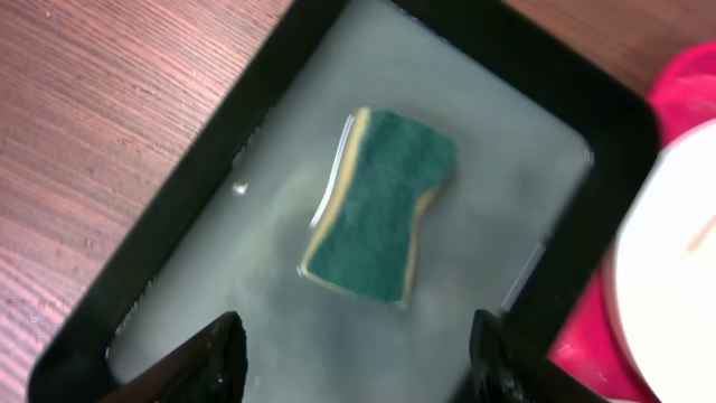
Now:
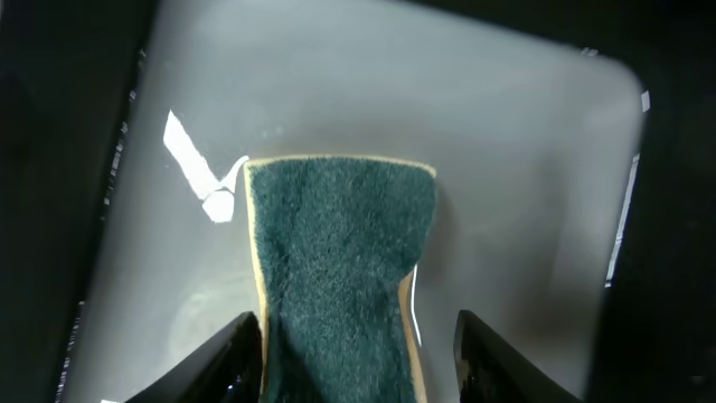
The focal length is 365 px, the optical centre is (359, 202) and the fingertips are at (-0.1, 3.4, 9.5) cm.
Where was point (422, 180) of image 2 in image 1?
[456, 146]
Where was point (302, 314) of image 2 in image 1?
[369, 188]
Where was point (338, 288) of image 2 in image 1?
[392, 183]
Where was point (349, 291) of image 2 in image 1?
[396, 187]
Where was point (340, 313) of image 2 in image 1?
[388, 195]
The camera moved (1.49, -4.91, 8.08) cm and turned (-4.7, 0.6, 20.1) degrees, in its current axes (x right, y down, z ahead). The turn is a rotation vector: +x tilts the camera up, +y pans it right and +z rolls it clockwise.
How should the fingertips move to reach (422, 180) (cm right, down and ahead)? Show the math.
Match in image 1: (456, 146)
Lens distortion: small
Corrected for the turn = (456, 146) rotated by (4.7, -0.6, -20.1) degrees = (423, 86)
Shift in y = 86 - 180 = -94 px
Pixels from centre = 86 - 202 = -116 px
Depth = (focal length * move down - pixels from centre * move ahead) / shift = (365 * (-4.91) - (-116) * 8.08) / (-94) = (-1792.15 - (-937.28)) / (-94) = -854.87 / (-94) = 9.1 cm
Right of the camera = (x - centre x) * depth / focal length = (422 - 359) * 9.1 / 365 = 1.6 cm
Down from the camera = (y - centre y) * depth / focal length = (180 - 202) * 9.1 / 365 = -0.5 cm
Offset = (right, down, depth) - fingertips = (1.6, -0.5, 9.1) - (-0.1, 3.4, 9.5) = (1.7, -3.9, -0.4) cm
Between the fingers? no
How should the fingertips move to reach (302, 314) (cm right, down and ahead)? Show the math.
Match in image 1: (369, 188)
Lens distortion: small
Corrected for the turn = (369, 188) rotated by (4.7, -0.6, -20.1) degrees = (355, 157)
Shift in y = 157 - 314 = -157 px
Pixels from centre = 157 - 202 = -45 px
Depth = (focal length * move down - pixels from centre * move ahead) / shift = (365 * (-4.91) - (-45) * 8.08) / (-157) = (-1792.15 - (-363.6)) / (-157) = -1428.55 / (-157) = 9.1 cm
Right of the camera = (x - centre x) * depth / focal length = (302 - 359) * 9.1 / 365 = -1.4 cm
Down from the camera = (y - centre y) * depth / focal length = (314 - 202) * 9.1 / 365 = 2.8 cm
Offset = (right, down, depth) - fingertips = (-1.4, 2.8, 9.1) - (-0.1, 3.4, 9.5) = (-1.3, -0.6, -0.4) cm
Between the fingers? yes
